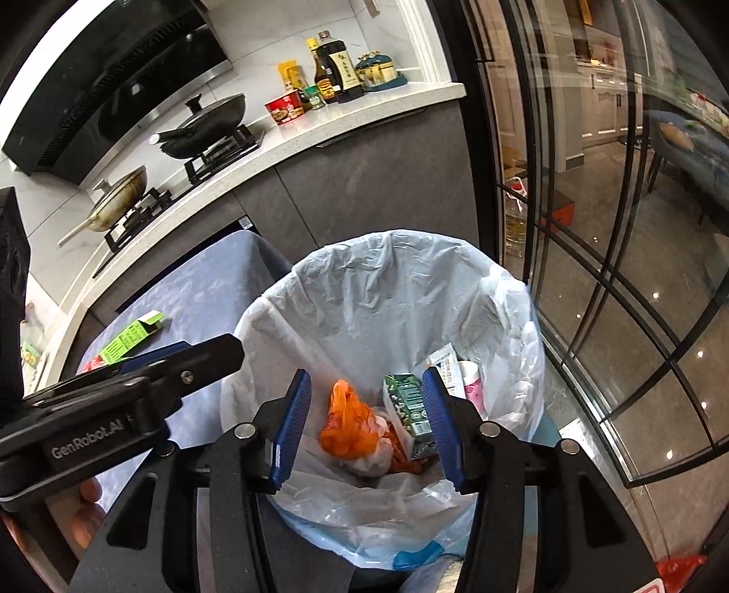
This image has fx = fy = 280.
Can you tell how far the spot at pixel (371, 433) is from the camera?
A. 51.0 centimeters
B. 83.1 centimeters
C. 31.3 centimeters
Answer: C
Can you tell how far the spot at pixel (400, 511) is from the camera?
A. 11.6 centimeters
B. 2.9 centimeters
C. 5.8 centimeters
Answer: A
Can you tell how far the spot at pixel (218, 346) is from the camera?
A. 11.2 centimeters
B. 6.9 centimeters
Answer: A
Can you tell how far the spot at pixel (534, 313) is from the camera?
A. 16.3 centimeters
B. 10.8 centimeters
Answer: A
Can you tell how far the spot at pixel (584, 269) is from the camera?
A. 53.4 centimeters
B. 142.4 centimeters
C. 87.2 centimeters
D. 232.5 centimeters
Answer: A
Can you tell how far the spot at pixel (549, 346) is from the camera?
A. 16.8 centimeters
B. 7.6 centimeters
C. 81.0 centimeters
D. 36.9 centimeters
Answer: C
